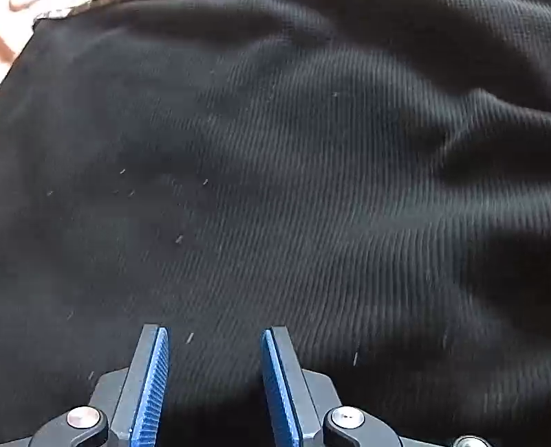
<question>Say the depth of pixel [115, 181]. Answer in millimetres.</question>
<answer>213 mm</answer>
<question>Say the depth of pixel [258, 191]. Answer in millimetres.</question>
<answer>185 mm</answer>
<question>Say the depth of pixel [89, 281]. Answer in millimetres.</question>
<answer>188 mm</answer>
